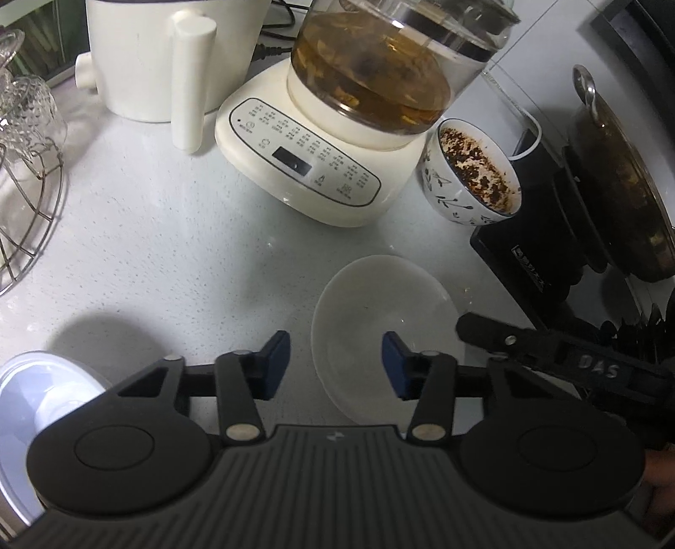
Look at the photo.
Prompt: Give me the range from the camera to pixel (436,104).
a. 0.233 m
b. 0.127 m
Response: a.

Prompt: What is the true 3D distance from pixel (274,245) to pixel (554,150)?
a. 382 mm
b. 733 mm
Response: b.

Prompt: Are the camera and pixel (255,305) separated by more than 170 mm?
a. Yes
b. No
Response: a.

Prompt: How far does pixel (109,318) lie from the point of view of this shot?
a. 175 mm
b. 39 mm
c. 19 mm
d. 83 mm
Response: a.

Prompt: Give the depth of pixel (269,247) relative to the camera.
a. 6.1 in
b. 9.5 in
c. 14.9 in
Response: b.

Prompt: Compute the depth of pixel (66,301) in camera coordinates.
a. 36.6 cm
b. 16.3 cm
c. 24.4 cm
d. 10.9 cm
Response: b.

